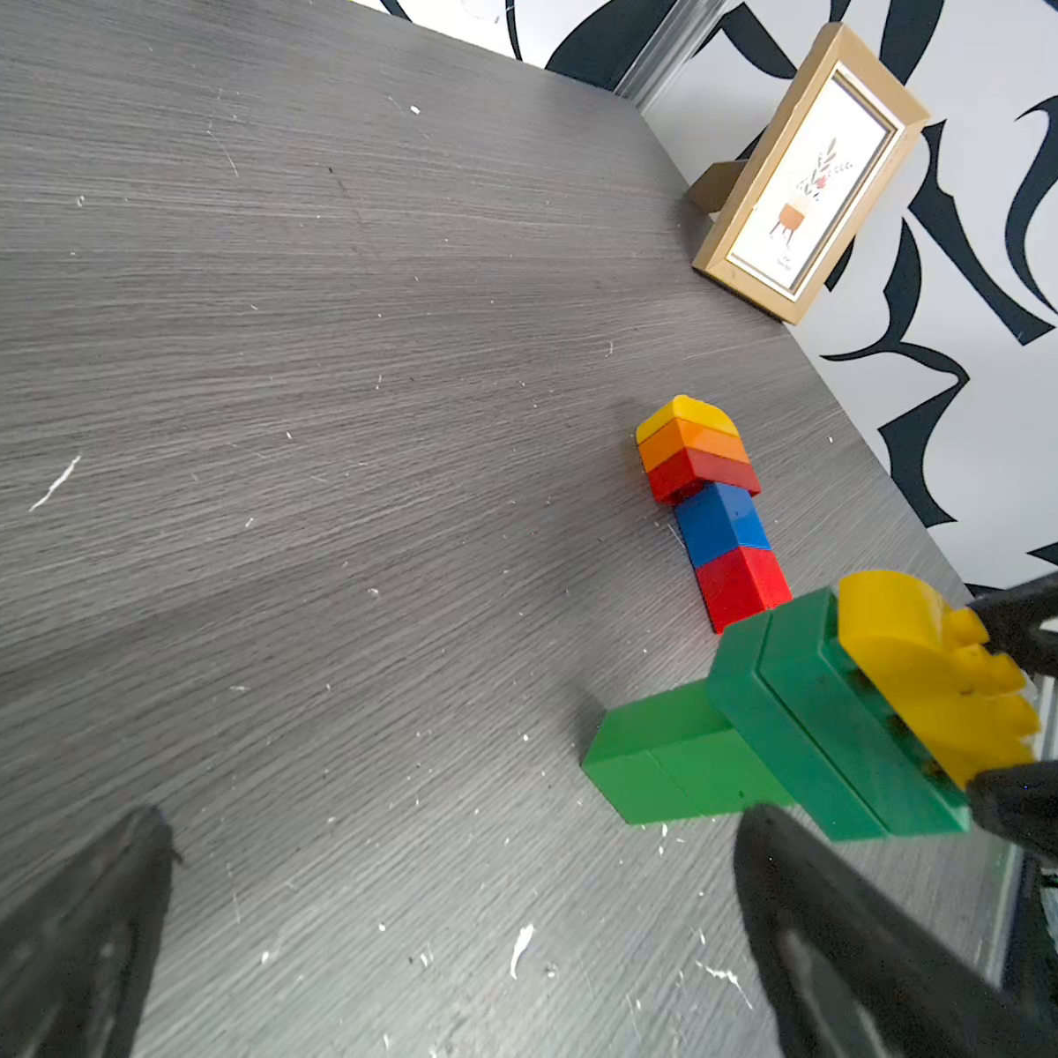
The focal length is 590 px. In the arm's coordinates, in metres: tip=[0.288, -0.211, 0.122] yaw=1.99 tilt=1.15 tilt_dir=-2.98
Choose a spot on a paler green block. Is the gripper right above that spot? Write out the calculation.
Paler green block: at (671, 765)
Spot straight below the gripper: (262, 889)
Gap right in the picture ≈ 0.128 m
Gap up in the picture ≈ 0.037 m
Picture right, in the arm's axes = (cos(yaw), sin(yaw)) = (cos(1.99), sin(1.99)) = (-0.407, 0.913)
Picture up, in the arm's axes = (-sin(yaw), cos(yaw)) = (-0.913, -0.407)
Move = gap right × picture right + gap up × picture up = 0.128 × (-0.407, 0.913) + 0.037 × (-0.913, -0.407) = (-0.086, 0.102) m
New position = tip + move = (0.288, -0.211) + (-0.086, 0.102) = (0.202, -0.109) m
Length of the move = √((-0.086)² + 0.102²) = 0.133 m
Lined up (within 0.02 m)? 0.133 ≥ 0.02, so no
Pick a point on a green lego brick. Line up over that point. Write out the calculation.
Green lego brick: at (807, 670)
Spot straight below the gripper: (262, 889)
Gap right in the picture ≈ 0.115 m
Gap up in the picture ≈ 0.047 m
Picture right, in the arm's axes = (cos(yaw), sin(yaw)) = (cos(1.99), sin(1.99)) = (-0.407, 0.913)
Picture up, in the arm's axes = (-sin(yaw), cos(yaw)) = (-0.913, -0.407)
Move = gap right × picture right + gap up × picture up = 0.115 × (-0.407, 0.913) + 0.047 × (-0.913, -0.407) = (-0.090, 0.086) m
New position = tip + move = (0.288, -0.211) + (-0.090, 0.086) = (0.198, -0.125) m
Length of the move = √((-0.090)² + 0.086²) = 0.124 m
Lined up before moving (within 0.02 m)? 0.124 ≥ 0.02, so no
